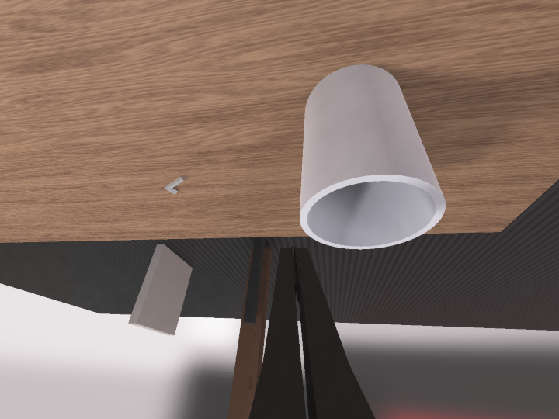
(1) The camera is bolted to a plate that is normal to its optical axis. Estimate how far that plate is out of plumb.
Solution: around 34 degrees
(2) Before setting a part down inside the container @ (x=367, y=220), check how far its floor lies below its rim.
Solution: around 0.108 meters
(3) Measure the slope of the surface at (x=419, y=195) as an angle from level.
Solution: around 89 degrees
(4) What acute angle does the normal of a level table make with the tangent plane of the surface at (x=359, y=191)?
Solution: around 1 degree
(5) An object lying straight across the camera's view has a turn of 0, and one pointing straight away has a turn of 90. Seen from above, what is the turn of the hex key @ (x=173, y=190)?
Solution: around 38 degrees
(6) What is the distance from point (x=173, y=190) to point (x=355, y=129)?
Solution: around 0.263 meters
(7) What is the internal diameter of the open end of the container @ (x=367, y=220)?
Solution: around 0.078 meters
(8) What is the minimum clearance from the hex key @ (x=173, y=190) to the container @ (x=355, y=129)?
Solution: around 0.168 meters
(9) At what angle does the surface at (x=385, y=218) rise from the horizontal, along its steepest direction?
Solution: around 89 degrees
